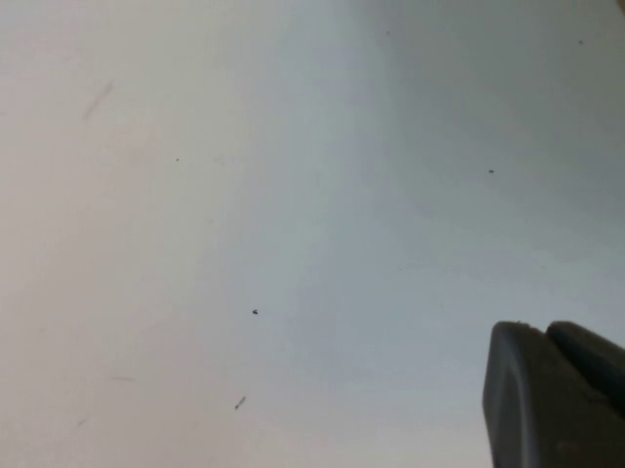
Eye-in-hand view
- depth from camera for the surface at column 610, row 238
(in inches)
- 11.2 inches
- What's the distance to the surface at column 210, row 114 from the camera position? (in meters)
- 0.351 meters
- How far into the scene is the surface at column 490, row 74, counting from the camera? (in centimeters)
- 33.9 centimeters
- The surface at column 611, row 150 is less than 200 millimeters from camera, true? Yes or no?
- no
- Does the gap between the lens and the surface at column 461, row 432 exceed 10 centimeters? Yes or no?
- yes
